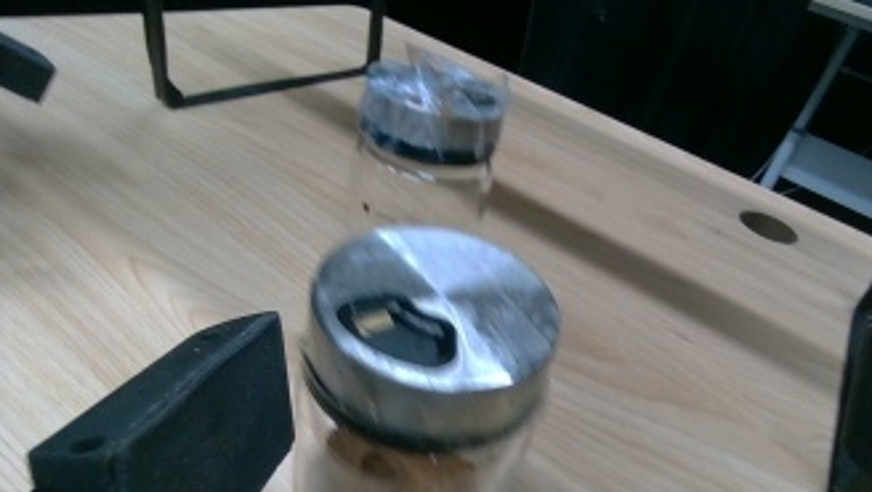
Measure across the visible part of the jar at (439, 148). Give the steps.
Real size ≈ 4.9 cm
Edges: (361, 138), (490, 155)
Apparent size = sqrt((490 - 361)^2 + (155 - 138)^2) = 130 px
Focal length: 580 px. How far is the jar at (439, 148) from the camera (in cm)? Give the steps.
Distance from the camera = focal length * real size / apparent size = 580 * 4.9 / 130 = 21.9 cm
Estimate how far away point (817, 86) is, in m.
1.617
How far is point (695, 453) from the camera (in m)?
0.252
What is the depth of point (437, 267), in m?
0.132
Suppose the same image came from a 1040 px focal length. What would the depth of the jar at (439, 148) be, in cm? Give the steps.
Distance from the camera = focal length * real size / apparent size = 1040 * 4.9 / 130 = 39.2 cm
